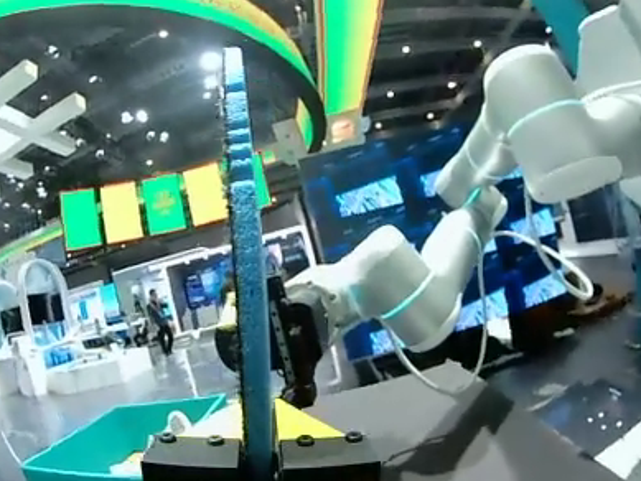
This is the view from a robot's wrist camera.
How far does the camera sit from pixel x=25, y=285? I'd estimate 434.8 cm.
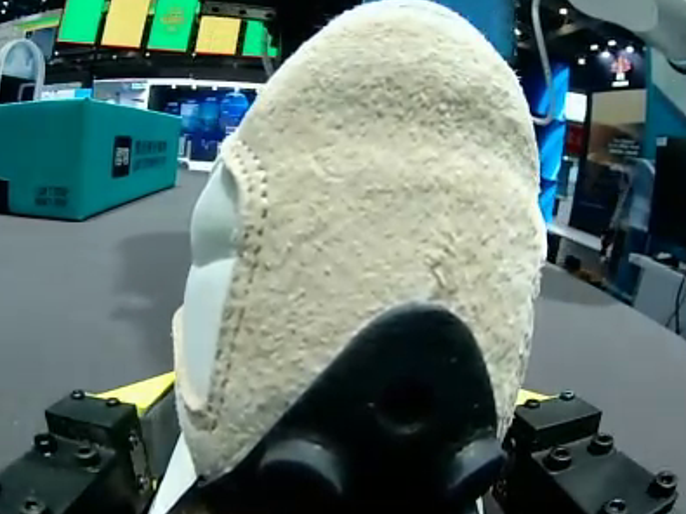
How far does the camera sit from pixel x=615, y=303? I'd estimate 32.0 cm.
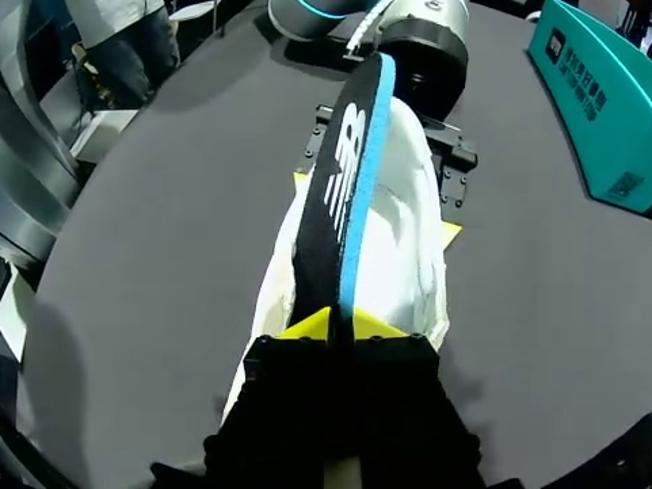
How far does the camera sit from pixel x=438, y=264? I'd estimate 14.1 cm.
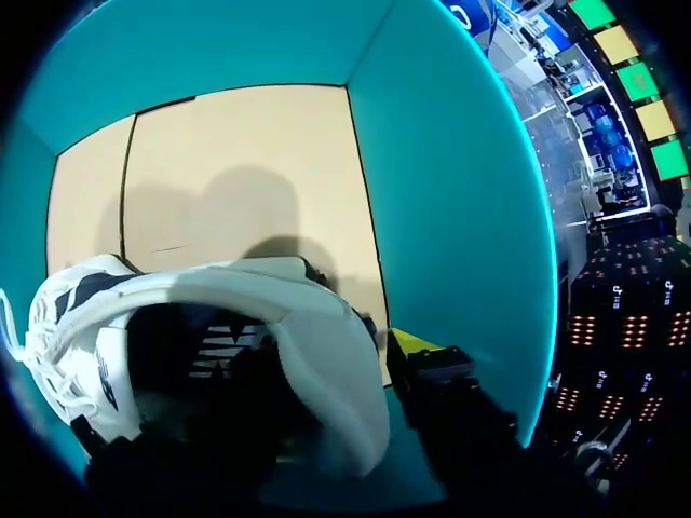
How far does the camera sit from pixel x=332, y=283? I'd estimate 16.8 cm.
